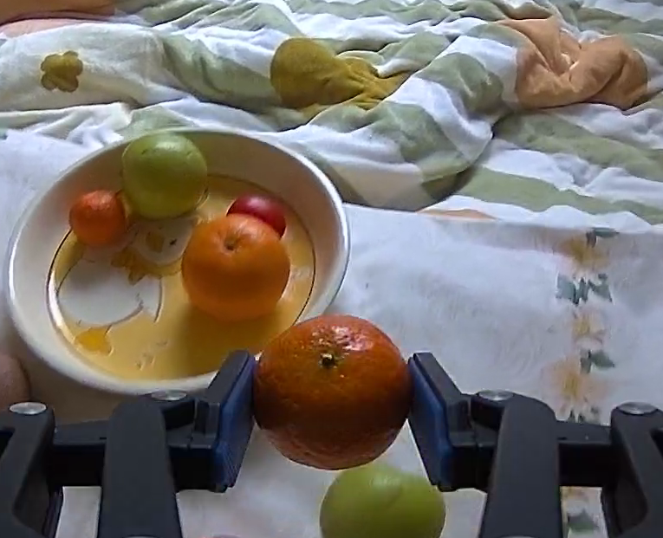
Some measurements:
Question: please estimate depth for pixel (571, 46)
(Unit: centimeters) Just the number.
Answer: 84.2

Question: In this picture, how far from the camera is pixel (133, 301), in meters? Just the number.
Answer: 0.356

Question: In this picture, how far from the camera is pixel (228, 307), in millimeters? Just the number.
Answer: 328

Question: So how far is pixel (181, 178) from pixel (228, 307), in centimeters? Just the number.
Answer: 9.2

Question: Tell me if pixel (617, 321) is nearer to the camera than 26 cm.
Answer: no

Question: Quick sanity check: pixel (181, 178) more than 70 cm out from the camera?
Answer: no

